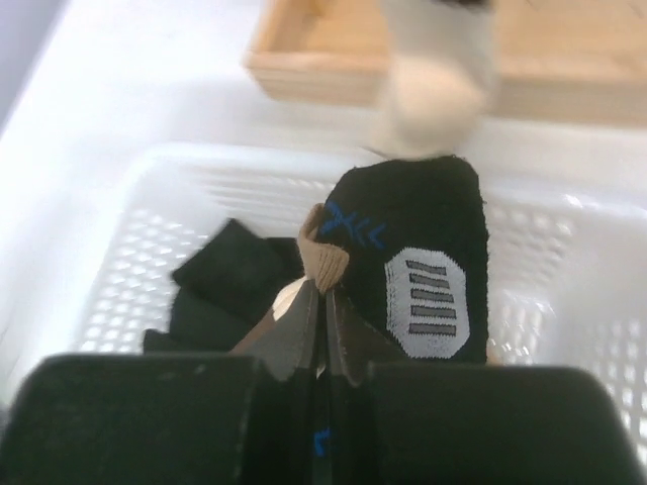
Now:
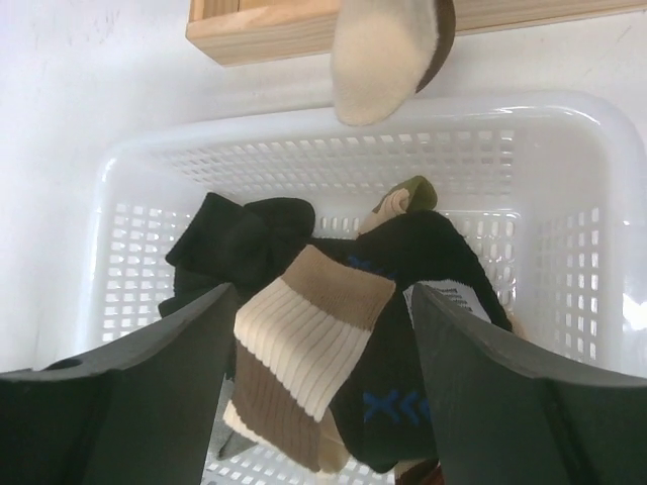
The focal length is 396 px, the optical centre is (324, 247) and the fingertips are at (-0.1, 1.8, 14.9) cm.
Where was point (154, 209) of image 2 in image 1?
[172, 222]
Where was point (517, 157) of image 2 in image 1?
[569, 250]
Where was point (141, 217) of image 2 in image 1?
[157, 227]
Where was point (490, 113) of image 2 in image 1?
[559, 203]
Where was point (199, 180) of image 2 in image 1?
[225, 203]
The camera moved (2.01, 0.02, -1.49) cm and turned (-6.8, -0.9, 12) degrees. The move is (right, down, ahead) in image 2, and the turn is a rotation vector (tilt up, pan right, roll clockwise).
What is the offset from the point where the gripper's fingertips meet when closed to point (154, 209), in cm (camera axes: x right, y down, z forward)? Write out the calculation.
Same point in image 1: (172, 222)
Lens distortion: small
Without the rotation = (172, 222) rotated by (6.8, 0.9, -12) degrees = (171, 207)
Disparity in x = 171 - 154 = 17 px
Pixels from centre = 171 - 324 = -153 px
Depth = (focal length * move right - pixels from centre * move ahead) / disparity = (396 * 2.01 - (-153) * (-1.49)) / 17 = (795.96 - 227.97) / 17 = 567.99 / 17 = 33.4 cm
Right of the camera ≈ -14.5 cm
Down from the camera ≈ -3.2 cm
From the fingertips = (right, down, depth) - fingertips = (-14.5, -3.2, 33.4) - (-0.1, 1.8, 14.9) = (-14.4, -5.0, 18.5) cm
Between the fingers? no
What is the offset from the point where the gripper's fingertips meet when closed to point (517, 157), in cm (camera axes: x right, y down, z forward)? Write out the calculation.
Same point in image 1: (569, 250)
Lens distortion: small
Without the rotation = (569, 250) rotated by (6.8, 0.9, -12) degrees = (571, 150)
Disparity in x = 571 - 517 = 54 px
Pixels from centre = 571 - 324 = 247 px
Depth = (focal length * move right - pixels from centre * move ahead) / disparity = (396 * 2.01 - 247 * (-1.49)) / 54 = (795.96 - (-368.03)) / 54 = 1163.99 / 54 = 21.6 cm
Right of the camera ≈ 10.6 cm
Down from the camera ≈ -5.0 cm
From the fingertips = (right, down, depth) - fingertips = (10.6, -5.0, 21.6) - (-0.1, 1.8, 14.9) = (10.7, -6.8, 6.7) cm
Between the fingers? no
